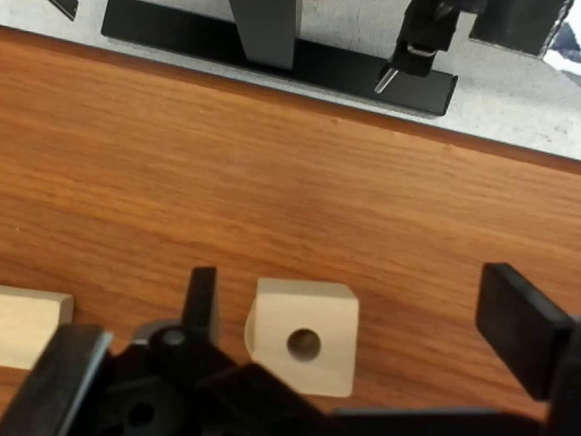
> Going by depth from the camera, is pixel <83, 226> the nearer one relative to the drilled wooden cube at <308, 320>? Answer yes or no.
no
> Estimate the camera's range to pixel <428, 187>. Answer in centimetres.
21.4 centimetres
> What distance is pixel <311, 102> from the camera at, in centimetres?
21.6 centimetres
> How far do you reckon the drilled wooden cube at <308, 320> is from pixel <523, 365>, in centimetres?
6.8 centimetres
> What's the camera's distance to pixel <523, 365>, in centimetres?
14.0 centimetres
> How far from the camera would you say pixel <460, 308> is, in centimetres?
21.6 centimetres
